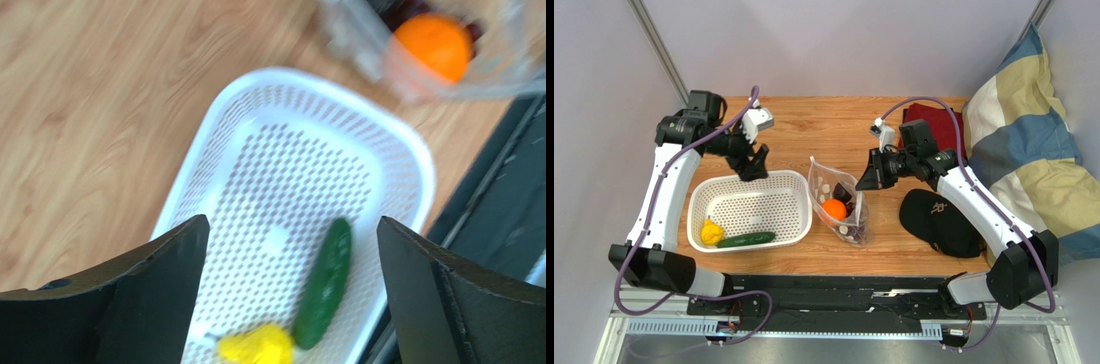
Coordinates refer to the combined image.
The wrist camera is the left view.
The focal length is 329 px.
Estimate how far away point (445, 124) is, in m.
0.41
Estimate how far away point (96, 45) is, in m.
0.38
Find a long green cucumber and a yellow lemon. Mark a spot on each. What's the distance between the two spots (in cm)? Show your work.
Long green cucumber: at (324, 284), depth ~ 38.1 cm
Yellow lemon: at (260, 345), depth ~ 37.2 cm
Difference across the image ~ 10.0 cm
Depth difference = 38.1 - 37.2 = 0.9 cm
Distance = sqrt(difference across the image**2 + depth difference**2) = sqrt(10.0**2 + 0.9**2) = 10.0 cm
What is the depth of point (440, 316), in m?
0.09
